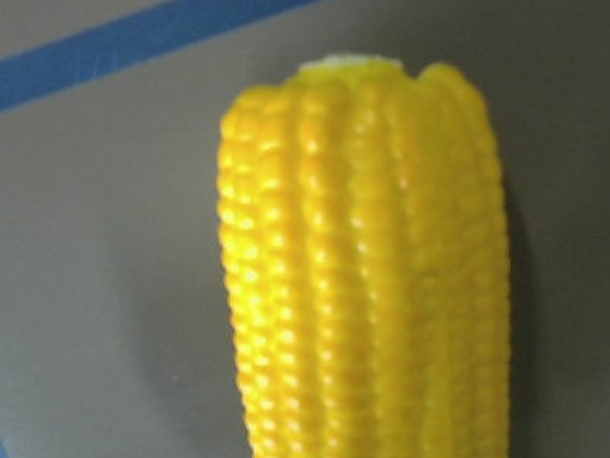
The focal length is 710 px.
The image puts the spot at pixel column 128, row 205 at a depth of 15.5cm.
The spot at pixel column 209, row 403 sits 16.2cm from the camera.
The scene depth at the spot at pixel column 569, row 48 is 14.7cm.
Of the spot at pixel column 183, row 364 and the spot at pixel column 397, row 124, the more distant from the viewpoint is the spot at pixel column 183, row 364.
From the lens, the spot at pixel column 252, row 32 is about 14.9cm away.
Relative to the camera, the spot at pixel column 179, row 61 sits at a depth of 15.0cm.
